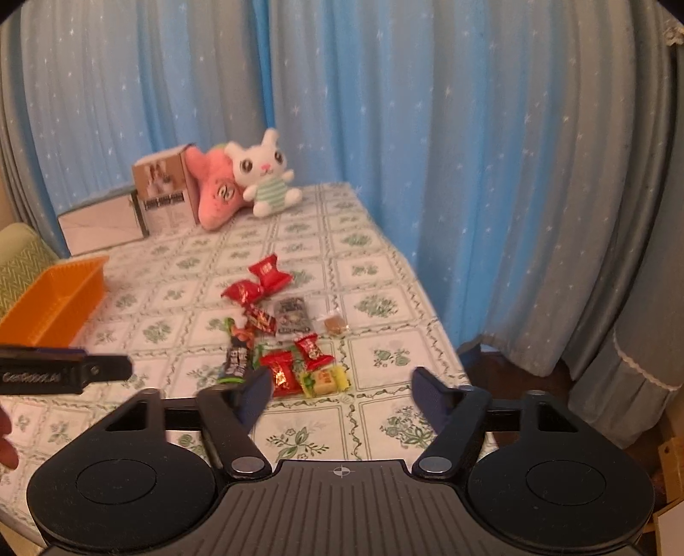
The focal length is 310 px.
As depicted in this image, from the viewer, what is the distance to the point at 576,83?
567mm

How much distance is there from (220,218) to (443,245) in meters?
0.65

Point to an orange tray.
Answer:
[55,306]

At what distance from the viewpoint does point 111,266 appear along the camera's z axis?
22.31 inches

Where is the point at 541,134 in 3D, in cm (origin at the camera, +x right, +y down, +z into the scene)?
(57.7, -46.6, 69.8)

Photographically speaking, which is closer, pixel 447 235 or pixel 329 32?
pixel 329 32

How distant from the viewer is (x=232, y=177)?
25.59 inches

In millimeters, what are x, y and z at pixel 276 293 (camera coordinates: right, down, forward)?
(-90, -4, 445)

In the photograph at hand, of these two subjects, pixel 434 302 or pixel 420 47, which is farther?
pixel 434 302

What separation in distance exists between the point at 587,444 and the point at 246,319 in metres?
0.39

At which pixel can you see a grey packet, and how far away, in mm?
(292, 320), 364 mm

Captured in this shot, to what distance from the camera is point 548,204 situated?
0.83m

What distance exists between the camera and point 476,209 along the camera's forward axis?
850 millimetres

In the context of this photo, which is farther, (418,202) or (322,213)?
(418,202)

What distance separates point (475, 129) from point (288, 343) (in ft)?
2.40

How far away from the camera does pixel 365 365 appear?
32.7 cm

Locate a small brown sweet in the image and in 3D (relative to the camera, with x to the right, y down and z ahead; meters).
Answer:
(335,325), at (-0.006, 0.033, 0.366)

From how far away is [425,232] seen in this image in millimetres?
952

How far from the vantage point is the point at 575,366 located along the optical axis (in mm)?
1036

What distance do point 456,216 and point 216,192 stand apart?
0.65m
